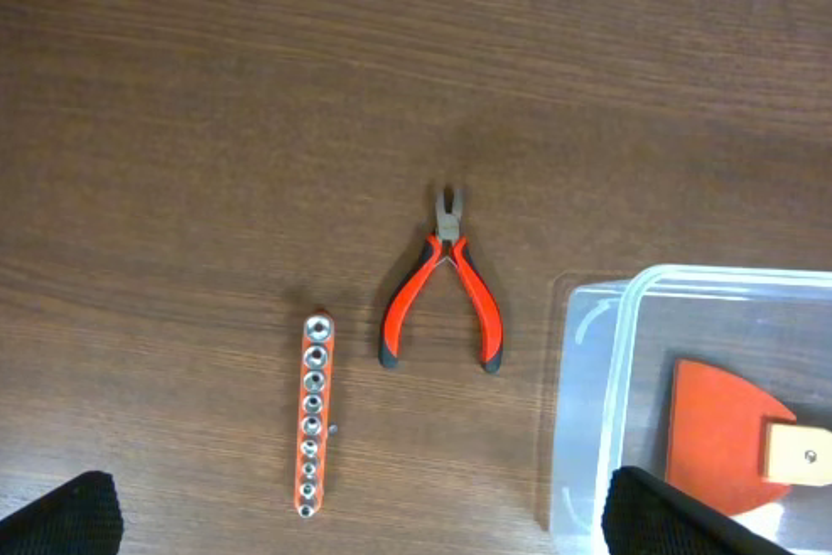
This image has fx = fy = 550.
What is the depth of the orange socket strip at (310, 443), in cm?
33.2
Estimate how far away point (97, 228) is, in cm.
33.0
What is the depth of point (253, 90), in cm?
32.7
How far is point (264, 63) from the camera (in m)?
0.327
